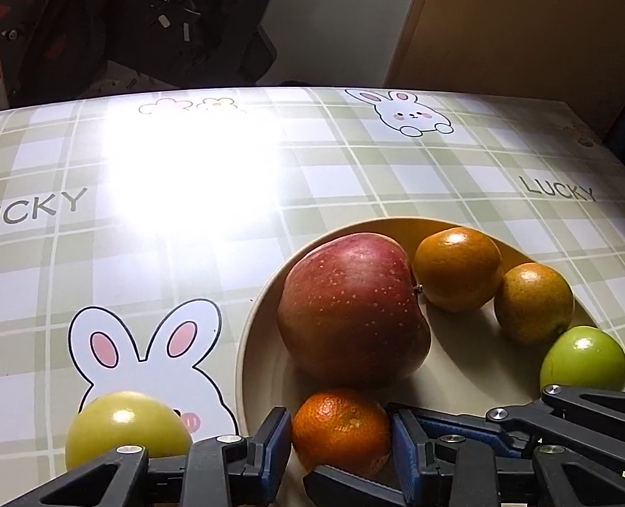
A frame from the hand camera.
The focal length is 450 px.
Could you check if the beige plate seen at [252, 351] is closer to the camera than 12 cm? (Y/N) N.
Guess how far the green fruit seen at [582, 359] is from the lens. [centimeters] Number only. 17.8
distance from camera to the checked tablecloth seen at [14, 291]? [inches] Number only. 7.8
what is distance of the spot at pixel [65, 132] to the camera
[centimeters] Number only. 29.3
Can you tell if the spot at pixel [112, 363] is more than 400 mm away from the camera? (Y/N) N.
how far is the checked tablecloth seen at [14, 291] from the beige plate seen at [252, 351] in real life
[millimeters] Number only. 135
